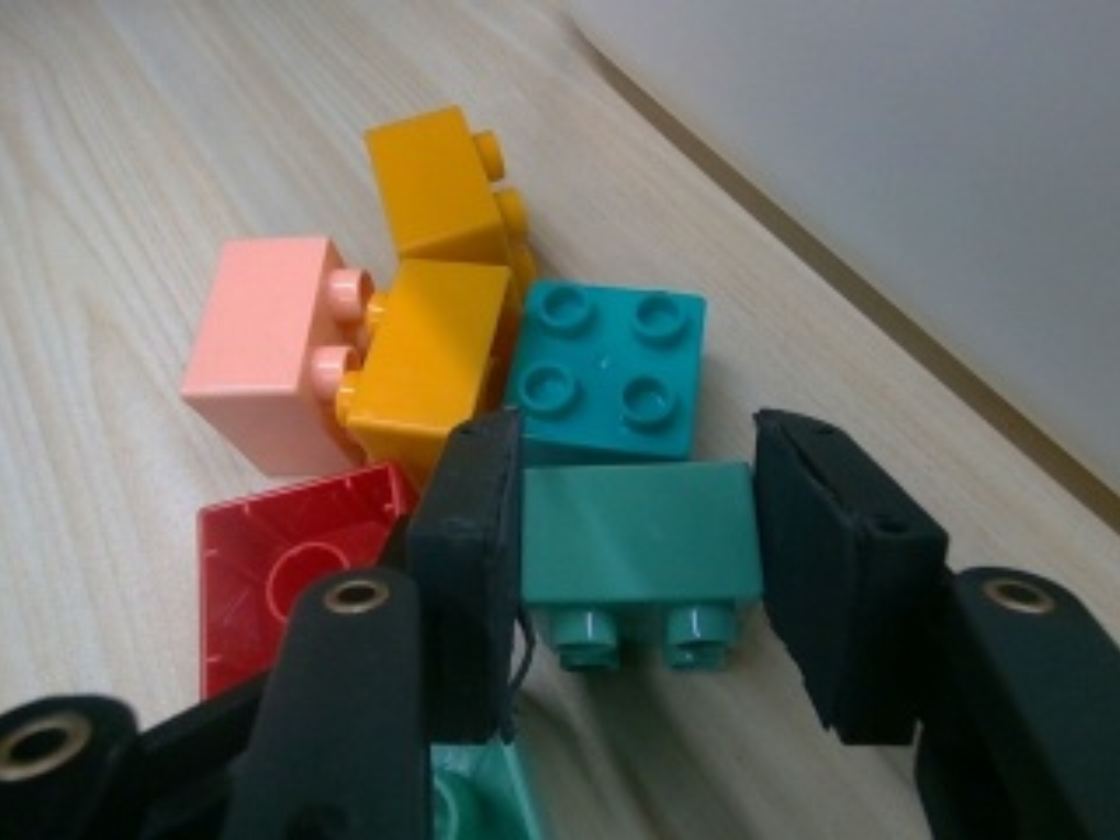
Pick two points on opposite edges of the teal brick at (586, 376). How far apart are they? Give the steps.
Physical size ≈ 3.0 cm
Edges: (514, 369), (699, 387)
Size in pixels = √((699 − 514)² + (387 − 369)²) = 186 px
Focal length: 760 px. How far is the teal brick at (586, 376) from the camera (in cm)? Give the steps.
Distance from the camera = focal length × physical size ÷ size in pixels = 760 × 3.0 ÷ 186 = 12.3 cm
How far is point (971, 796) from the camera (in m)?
0.06
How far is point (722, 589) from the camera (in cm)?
8.2
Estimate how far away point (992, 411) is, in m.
0.14
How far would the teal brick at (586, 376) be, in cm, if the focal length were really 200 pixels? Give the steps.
Distance from the camera = focal length × physical size ÷ size in pixels = 200 × 3.0 ÷ 186 = 3.2 cm
